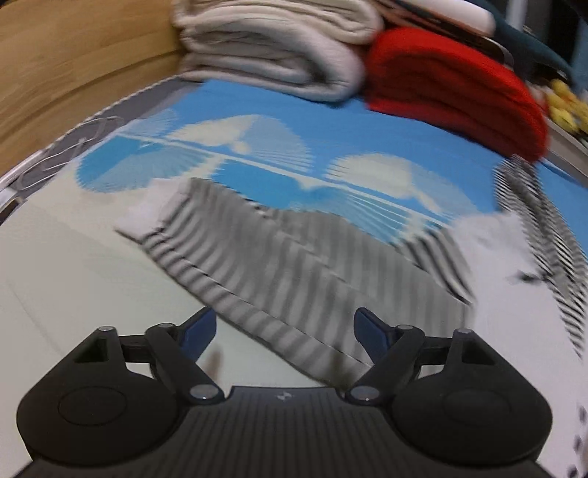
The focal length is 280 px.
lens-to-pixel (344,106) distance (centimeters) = 58
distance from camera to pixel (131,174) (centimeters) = 34
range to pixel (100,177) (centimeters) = 33
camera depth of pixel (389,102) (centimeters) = 59
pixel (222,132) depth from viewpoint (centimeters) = 43
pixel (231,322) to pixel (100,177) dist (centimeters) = 31
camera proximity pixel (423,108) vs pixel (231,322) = pixel (231,322)
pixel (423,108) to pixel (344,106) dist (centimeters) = 21
